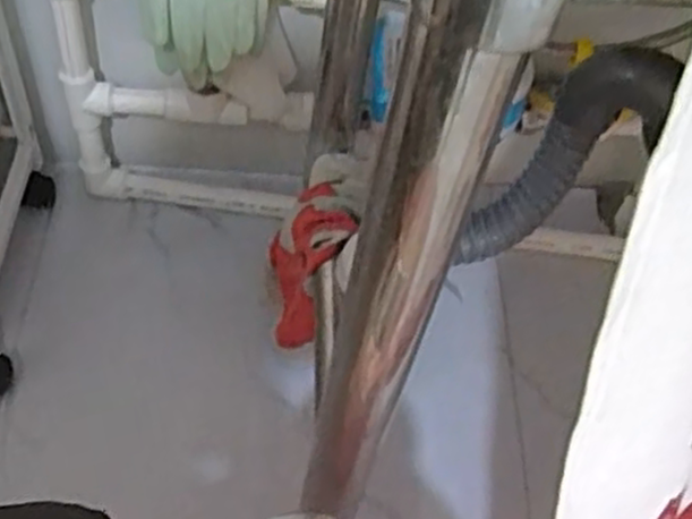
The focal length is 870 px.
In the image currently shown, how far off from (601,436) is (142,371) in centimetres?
55.3

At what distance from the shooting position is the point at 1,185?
2.761ft

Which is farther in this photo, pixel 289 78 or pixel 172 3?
pixel 289 78

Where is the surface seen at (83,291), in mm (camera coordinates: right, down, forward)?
(-265, 33, 868)

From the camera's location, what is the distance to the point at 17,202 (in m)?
0.873

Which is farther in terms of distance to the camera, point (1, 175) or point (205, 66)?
point (1, 175)

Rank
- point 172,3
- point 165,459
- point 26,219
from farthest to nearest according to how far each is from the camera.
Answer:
point 26,219 → point 165,459 → point 172,3

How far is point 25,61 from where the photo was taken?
0.896m

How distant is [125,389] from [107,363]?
0.036 m

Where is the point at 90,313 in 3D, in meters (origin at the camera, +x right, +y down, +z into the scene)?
(-0.255, 0.054, 0.857)

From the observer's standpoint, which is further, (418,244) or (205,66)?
(205,66)

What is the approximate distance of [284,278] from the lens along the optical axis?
753 mm

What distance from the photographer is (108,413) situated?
0.792 metres

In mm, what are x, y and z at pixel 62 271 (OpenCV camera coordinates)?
(-288, 12, 874)

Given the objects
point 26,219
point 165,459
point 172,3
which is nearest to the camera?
point 172,3

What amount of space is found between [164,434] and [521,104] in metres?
0.448

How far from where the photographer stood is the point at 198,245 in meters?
0.907

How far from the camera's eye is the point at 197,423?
2.598ft

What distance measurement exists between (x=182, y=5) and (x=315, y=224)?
20.6cm

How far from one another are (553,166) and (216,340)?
0.389 meters

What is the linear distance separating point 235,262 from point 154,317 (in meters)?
0.100

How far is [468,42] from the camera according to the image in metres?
0.259

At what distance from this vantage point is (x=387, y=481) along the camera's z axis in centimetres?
80.1
